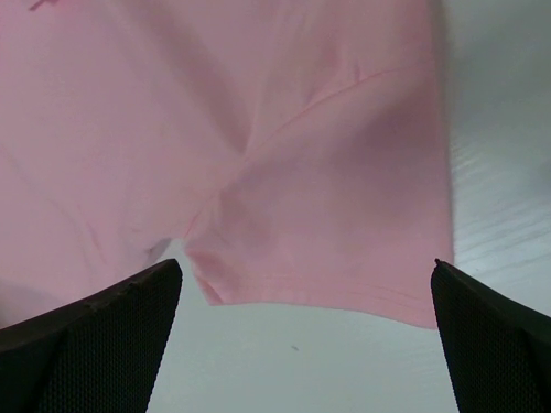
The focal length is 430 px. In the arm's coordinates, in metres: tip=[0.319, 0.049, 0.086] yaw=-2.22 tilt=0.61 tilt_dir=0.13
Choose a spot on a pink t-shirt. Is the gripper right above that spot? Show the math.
Pink t-shirt: pixel (236, 119)
Going straight down, the gripper lands at: (378, 194)
Gap right in the picture ≈ -0.078 m
Gap up in the picture ≈ 0.029 m
Picture right, in the arm's axes = (cos(yaw), sin(yaw)) = (cos(-2.22), sin(-2.22)) = (-0.605, -0.797)
Picture up, in the arm's axes = (-sin(yaw), cos(yaw)) = (0.797, -0.605)
Move = gap right × picture right + gap up × picture up = -0.078 × (-0.605, -0.797) + 0.029 × (0.797, -0.605) = (0.070, 0.045) m
New position = tip + move = (0.319, 0.049) + (0.070, 0.045) = (0.389, 0.094) m
Length of the move = √(0.070² + 0.045²) = 0.083 m
Lined up (within 0.02 m)? 0.083 ≥ 0.02, so no
